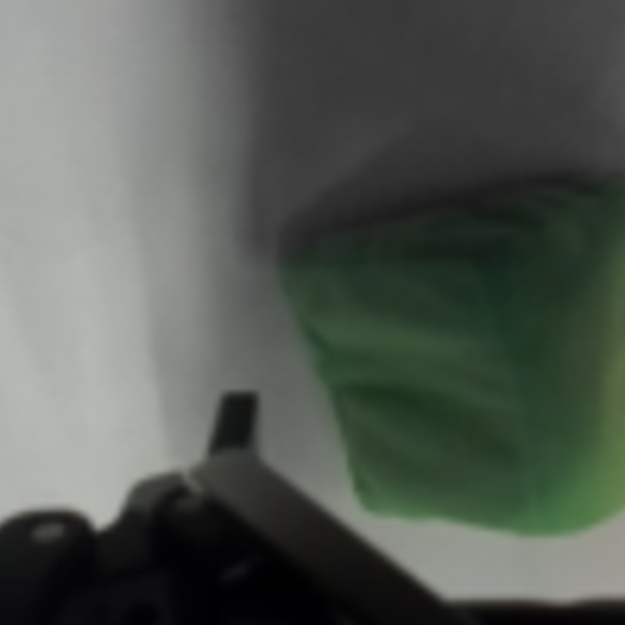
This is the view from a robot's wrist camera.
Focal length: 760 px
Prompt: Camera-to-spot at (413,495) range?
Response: around 19.4 centimetres

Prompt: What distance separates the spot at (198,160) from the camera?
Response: around 20.1 centimetres

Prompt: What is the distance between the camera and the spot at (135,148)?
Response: around 20.1 centimetres

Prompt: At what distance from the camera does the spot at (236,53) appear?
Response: around 19.4 centimetres

